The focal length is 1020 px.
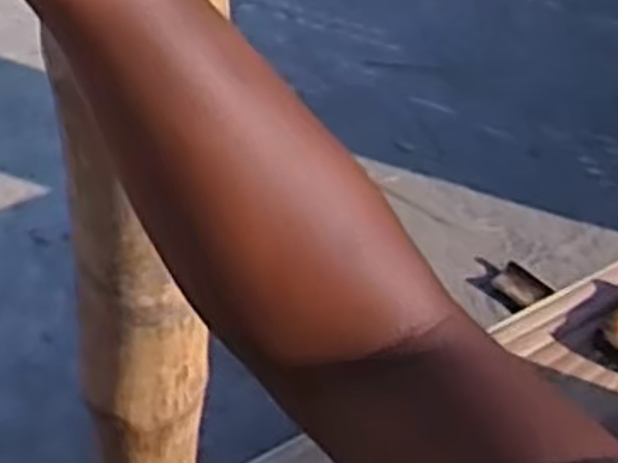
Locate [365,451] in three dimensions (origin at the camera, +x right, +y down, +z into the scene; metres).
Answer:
(0.020, 0.079, 0.380)

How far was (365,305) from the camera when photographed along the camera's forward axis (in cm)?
36.6

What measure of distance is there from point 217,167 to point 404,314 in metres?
0.088

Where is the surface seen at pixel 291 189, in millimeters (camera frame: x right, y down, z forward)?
(-6, -15, 354)

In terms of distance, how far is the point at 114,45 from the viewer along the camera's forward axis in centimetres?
31.5

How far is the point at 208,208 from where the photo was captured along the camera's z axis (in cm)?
35.0

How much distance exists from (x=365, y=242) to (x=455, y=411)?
65 millimetres

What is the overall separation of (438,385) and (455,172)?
2411 mm

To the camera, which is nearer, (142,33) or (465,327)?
(142,33)

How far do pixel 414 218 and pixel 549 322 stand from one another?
3.901ft

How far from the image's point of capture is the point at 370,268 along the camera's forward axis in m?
0.369

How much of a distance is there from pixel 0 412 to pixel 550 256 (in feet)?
4.301

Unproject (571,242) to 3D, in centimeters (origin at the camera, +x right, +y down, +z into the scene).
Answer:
(63.2, 2.2, 254.1)

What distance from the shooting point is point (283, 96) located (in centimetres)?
36.0

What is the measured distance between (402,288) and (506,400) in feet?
0.180

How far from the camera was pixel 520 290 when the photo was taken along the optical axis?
2397mm

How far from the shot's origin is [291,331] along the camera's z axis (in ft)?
1.207

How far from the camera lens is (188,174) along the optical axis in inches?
13.53

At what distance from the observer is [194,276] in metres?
0.370
